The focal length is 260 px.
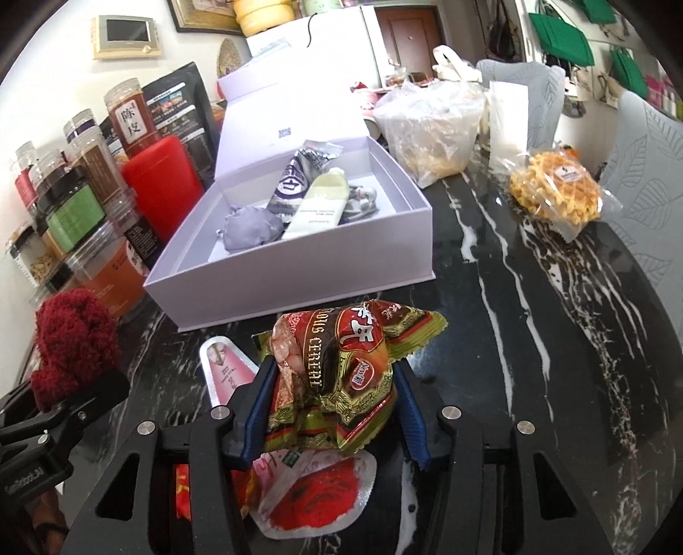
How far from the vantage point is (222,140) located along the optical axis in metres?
0.34

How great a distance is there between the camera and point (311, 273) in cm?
17.3

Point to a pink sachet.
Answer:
(307, 504)

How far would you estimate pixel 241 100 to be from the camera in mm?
370

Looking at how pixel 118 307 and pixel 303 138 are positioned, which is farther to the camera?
pixel 303 138

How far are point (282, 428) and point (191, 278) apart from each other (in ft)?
0.42

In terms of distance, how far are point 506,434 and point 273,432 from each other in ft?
0.27

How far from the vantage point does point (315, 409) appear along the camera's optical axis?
9.4 cm

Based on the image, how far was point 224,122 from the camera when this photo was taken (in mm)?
357

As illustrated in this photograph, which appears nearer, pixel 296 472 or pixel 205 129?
pixel 296 472

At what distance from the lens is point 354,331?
9.1 centimetres

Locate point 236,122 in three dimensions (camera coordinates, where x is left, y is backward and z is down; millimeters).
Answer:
(166, -350, -282)

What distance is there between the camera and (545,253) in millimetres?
170

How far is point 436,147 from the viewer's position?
0.25 metres

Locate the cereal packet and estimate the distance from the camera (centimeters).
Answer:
[337,380], 8.5 centimeters

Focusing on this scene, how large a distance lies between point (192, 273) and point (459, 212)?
242 mm

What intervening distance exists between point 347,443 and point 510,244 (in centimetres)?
20.3

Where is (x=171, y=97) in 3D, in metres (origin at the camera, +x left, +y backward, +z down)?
(0.273, -0.282, -0.322)

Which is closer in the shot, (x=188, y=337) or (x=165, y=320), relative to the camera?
(x=188, y=337)

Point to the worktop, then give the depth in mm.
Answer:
(512, 342), 133 mm

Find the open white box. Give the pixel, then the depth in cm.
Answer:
[299, 273], 17.2 cm
